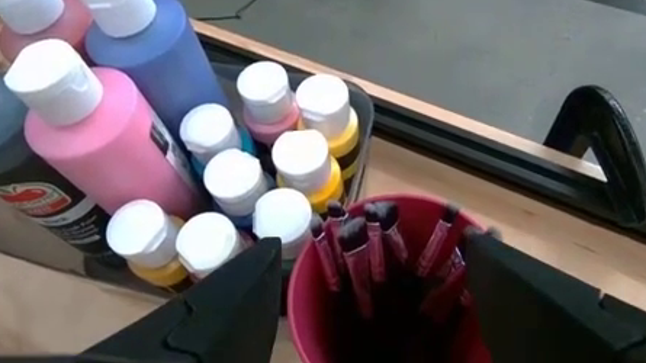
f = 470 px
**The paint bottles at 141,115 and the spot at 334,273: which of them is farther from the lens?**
Farther: the paint bottles at 141,115

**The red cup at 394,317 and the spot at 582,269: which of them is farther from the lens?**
Farther: the spot at 582,269

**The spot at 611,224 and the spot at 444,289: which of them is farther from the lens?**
Farther: the spot at 611,224

